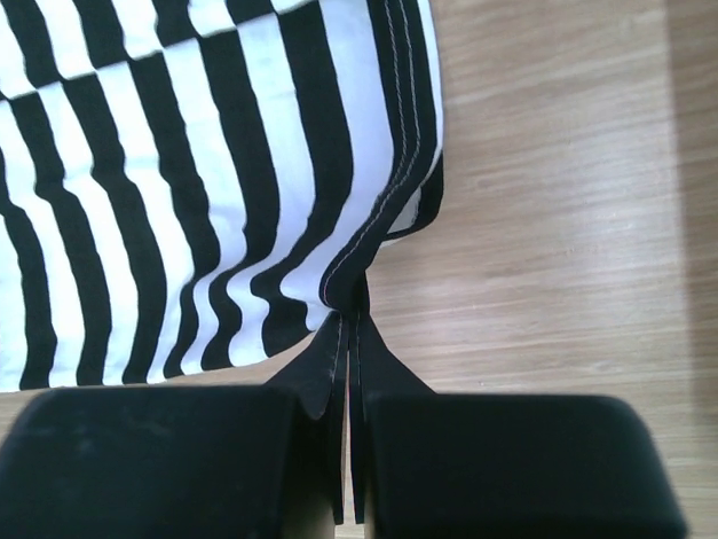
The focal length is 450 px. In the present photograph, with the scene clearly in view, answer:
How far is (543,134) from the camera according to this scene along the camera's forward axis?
17.3 cm

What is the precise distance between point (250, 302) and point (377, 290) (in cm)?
6.6

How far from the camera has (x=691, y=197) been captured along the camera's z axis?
0.549 ft

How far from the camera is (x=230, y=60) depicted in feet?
0.63

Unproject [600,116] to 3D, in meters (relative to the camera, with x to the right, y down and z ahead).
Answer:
(0.090, -0.057, 0.166)

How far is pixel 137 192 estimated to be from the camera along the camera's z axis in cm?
22.4

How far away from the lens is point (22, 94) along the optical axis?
0.22m

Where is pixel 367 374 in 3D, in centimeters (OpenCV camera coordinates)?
(0.2, 2.1, 9.0)

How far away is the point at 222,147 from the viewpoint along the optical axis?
205mm

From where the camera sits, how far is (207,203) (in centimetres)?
21.7

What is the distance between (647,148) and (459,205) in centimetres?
7.2

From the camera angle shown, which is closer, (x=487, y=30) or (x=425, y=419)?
(x=425, y=419)

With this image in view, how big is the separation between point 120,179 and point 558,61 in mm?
206

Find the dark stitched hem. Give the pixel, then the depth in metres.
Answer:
[359, 294], 0.151 metres

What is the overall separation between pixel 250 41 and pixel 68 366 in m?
0.22

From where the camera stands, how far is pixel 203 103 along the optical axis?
0.20m

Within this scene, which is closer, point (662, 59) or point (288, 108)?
point (662, 59)

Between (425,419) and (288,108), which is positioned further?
(288,108)
